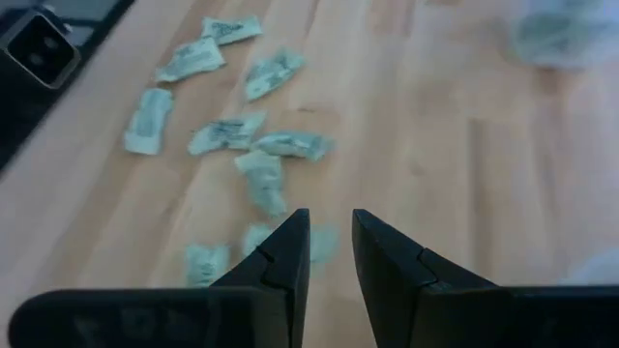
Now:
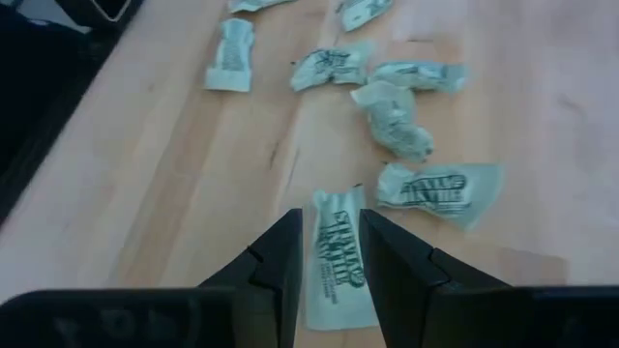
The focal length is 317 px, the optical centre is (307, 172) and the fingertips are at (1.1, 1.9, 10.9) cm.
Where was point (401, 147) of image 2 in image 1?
[266, 209]
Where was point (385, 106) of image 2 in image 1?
[260, 172]
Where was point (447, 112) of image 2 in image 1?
[316, 176]
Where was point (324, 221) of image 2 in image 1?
[193, 270]
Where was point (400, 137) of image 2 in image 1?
[267, 200]
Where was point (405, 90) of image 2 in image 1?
[277, 159]
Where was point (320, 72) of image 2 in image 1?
[214, 139]
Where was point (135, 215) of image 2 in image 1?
[47, 259]
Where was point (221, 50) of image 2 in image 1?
[135, 119]
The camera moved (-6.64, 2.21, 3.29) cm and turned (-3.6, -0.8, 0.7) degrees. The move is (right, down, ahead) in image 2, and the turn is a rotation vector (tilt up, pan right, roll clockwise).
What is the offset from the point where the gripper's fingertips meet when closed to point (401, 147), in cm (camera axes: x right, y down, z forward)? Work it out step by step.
Match in image 1: (266, 209)
Lens distortion: small
With the camera's turn undone = (266, 209) rotated by (3.6, 0.8, -0.7) degrees = (271, 189)
Disparity in x = 271 − 401 = -130 px
Pixels from centre = 271 − 307 = -36 px
Depth = (focal length × move right − pixels from centre × move ahead) / disparity = (317 × (-6.64) − (-36) × 3.29) / (-130) = (-2104.88 − (-118.44)) / (-130) = -1986.44 / (-130) = 15.3 cm
Right of the camera = (x − centre x) × depth / focal length = (401 − 307) × 15.3 / 317 = 4.5 cm
Down from the camera = (y − centre y) × depth / focal length = (147 − 172) × 15.3 / 317 = -1.2 cm
Offset = (right, down, depth) − fingertips = (4.5, -1.2, 15.3) − (1.1, 1.9, 10.9) = (3.4, -3.1, 4.4) cm
If I closed now, would that point be between the fingertips? no
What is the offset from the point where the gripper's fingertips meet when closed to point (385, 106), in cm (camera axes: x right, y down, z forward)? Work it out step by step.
Match in image 1: (260, 172)
Lens distortion: small
With the camera's turn undone = (260, 172) rotated by (3.6, 0.8, -0.7) degrees = (264, 153)
Disparity in x = 264 − 385 = -121 px
Pixels from centre = 264 − 307 = -43 px
Depth = (focal length × move right − pixels from centre × move ahead) / disparity = (317 × (-6.64) − (-43) × 3.29) / (-121) = (-2104.88 − (-141.47)) / (-121) = -1963.41 / (-121) = 16.2 cm
Right of the camera = (x − centre x) × depth / focal length = (385 − 307) × 16.2 / 317 = 4.0 cm
Down from the camera = (y − centre y) × depth / focal length = (106 − 172) × 16.2 / 317 = -3.4 cm
Offset = (right, down, depth) − fingertips = (4.0, -3.4, 16.2) − (1.1, 1.9, 10.9) = (2.9, -5.3, 5.3) cm
If I closed now, would that point be between the fingertips? no
